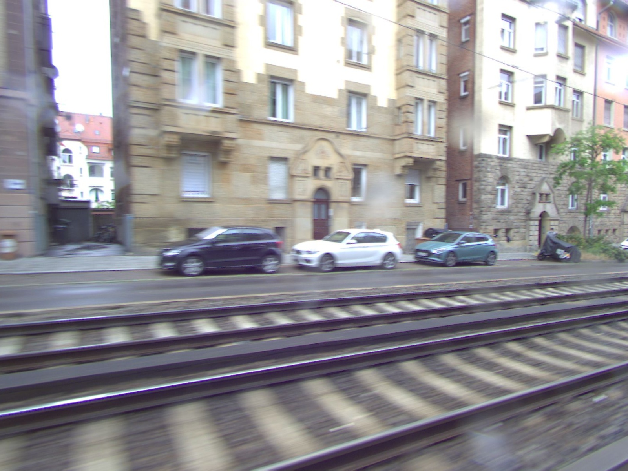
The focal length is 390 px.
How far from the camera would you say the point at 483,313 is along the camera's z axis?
6503 mm

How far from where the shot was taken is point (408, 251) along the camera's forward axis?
2059 cm

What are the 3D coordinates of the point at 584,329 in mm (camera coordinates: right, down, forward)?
(4409, 1478, 6417)

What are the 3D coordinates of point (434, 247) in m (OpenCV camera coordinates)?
(5.08, 0.49, 16.49)

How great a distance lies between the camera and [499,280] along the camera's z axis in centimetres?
1148

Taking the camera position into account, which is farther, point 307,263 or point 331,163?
point 331,163

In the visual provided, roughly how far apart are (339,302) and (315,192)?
37.1 ft

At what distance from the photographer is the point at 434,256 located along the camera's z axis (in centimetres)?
1633

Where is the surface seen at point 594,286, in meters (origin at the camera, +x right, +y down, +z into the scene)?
(8.58, 1.51, 12.09)

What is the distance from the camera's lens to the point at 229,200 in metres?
16.2

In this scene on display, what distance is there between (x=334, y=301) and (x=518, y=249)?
2323cm

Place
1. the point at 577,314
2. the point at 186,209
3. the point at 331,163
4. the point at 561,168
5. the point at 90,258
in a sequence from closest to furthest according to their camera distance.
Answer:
the point at 577,314 → the point at 90,258 → the point at 186,209 → the point at 331,163 → the point at 561,168

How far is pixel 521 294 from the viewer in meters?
8.72

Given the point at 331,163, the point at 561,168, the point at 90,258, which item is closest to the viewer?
the point at 90,258

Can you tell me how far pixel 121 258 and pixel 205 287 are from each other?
6.00 meters

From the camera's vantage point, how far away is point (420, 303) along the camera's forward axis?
808cm

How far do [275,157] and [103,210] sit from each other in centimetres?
1640

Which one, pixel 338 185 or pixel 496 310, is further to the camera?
pixel 338 185

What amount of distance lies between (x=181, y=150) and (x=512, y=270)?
13536 mm

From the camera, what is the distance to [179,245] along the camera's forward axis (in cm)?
1079

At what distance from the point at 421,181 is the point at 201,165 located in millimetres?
12150

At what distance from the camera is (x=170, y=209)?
1507 cm

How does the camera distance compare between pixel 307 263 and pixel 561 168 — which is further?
pixel 561 168
